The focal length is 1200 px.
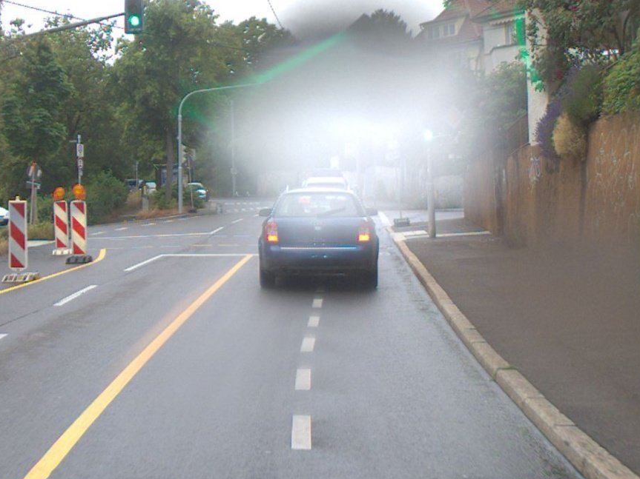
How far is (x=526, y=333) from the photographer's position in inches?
457

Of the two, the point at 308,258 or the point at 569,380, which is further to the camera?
the point at 308,258

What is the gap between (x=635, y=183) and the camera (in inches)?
611

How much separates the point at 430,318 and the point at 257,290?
393cm

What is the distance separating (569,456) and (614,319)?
5355mm

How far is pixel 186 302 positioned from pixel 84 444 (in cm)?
906

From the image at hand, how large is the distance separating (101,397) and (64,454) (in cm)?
173

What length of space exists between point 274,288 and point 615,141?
5058 millimetres

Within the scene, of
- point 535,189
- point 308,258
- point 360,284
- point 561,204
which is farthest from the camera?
point 535,189

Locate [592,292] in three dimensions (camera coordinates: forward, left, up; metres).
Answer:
(14.91, -3.31, -0.61)

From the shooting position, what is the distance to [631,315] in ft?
41.6

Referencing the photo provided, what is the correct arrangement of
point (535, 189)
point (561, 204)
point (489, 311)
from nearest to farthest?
point (489, 311), point (561, 204), point (535, 189)

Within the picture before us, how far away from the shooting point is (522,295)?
592 inches

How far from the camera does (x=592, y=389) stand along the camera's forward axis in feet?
28.2

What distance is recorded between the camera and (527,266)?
1928cm

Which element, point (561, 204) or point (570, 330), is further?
point (561, 204)

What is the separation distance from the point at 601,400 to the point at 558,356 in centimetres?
176

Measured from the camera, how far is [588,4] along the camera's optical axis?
19.7m

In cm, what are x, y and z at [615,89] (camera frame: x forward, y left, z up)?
(1639, -397, 194)

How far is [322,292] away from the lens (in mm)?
17086

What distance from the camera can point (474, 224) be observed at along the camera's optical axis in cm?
3277

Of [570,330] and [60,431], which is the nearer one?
[60,431]

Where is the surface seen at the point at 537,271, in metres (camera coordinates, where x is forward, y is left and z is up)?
(18.42, -3.26, -0.45)
